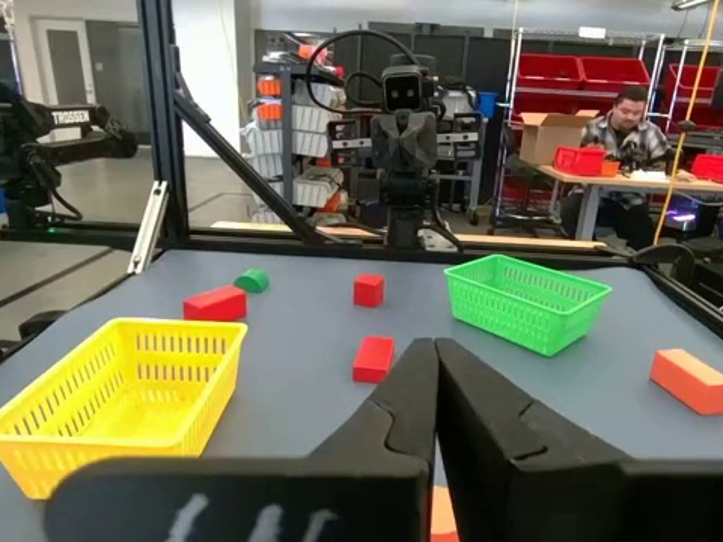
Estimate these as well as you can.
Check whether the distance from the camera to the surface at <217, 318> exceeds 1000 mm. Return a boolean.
false

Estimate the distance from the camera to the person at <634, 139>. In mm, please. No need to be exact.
From the lens, the person at <634, 139> is about 2615 mm away.

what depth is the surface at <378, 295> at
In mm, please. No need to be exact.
The camera sees the surface at <378, 295> at a depth of 577 mm.

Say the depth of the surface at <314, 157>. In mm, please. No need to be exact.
From where the picture was taken, the surface at <314, 157> is about 3072 mm away.

